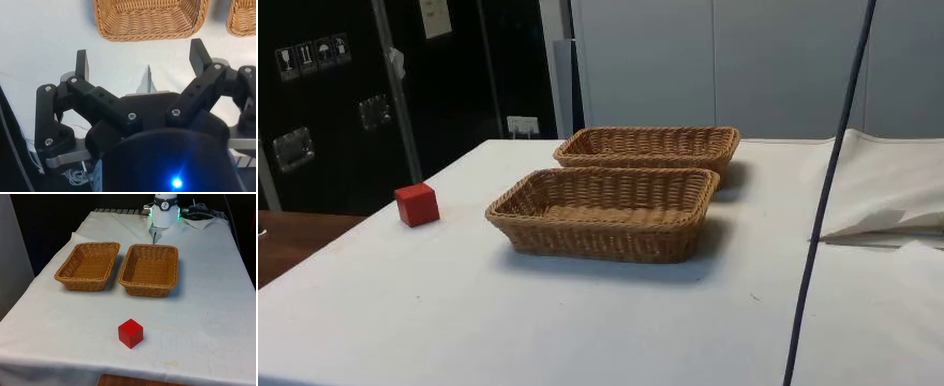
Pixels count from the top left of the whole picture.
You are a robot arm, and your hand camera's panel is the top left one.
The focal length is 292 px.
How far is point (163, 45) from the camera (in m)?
0.654
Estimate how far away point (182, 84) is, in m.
0.737
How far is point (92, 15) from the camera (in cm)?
60.3
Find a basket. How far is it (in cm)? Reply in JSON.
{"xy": [150, 4], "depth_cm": 57.0}
